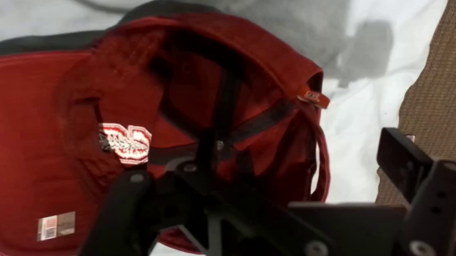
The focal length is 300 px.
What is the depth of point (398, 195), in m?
1.482
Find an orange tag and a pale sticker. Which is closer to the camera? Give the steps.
Orange tag: at (309, 96), depth ≈ 16.3 cm
Pale sticker: at (56, 226), depth ≈ 22.5 cm
Compare the depths: 16.3 < 22.5
Closer: orange tag
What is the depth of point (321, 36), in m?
0.214
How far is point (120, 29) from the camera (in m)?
0.184
